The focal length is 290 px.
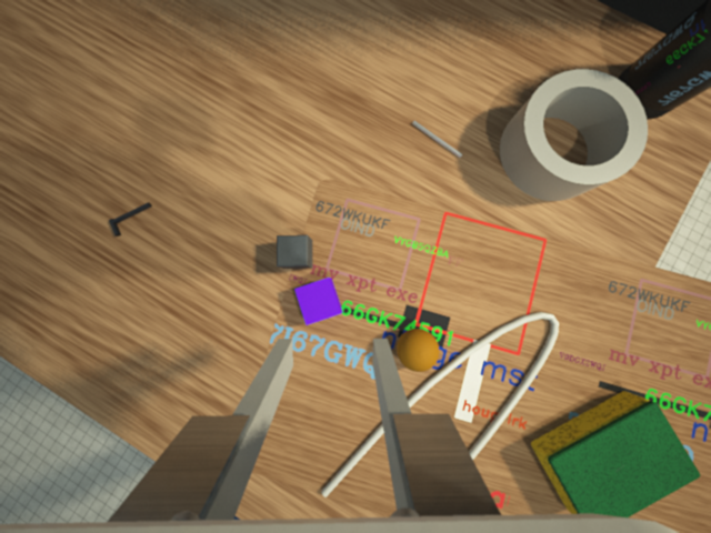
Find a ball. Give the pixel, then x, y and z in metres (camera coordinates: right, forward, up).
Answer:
(418, 350), at (0.056, 0.258, -0.074)

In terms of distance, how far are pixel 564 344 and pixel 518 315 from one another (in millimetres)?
53

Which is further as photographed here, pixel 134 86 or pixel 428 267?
pixel 134 86

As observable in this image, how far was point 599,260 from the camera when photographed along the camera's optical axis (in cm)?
29.9

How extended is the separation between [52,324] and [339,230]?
32.0 cm

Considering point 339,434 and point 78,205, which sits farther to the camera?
point 78,205

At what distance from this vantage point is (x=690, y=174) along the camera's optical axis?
12.01 inches

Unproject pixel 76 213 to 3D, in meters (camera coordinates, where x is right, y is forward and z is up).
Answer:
(-0.306, 0.318, 0.058)

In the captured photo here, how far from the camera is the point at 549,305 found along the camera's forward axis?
0.297 m

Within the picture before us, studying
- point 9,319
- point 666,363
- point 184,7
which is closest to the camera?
point 666,363

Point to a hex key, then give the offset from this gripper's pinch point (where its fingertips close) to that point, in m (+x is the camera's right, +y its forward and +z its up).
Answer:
[126,217], offset (-0.235, 0.159, 0.097)

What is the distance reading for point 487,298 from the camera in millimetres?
299

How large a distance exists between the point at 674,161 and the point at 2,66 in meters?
0.757

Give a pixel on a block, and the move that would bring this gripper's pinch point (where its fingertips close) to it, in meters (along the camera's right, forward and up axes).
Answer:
(319, 301), offset (-0.023, 0.128, 0.010)

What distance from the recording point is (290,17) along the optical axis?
1.091ft

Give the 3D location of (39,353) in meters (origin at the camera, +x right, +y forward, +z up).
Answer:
(-0.333, 0.306, -0.092)

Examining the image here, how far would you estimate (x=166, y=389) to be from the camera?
0.299 metres

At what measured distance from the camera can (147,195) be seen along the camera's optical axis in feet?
1.043

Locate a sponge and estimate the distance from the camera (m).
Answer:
[616, 458], 0.252 m

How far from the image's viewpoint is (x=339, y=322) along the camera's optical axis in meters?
0.300

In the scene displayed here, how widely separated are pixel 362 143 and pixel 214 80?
0.184 metres
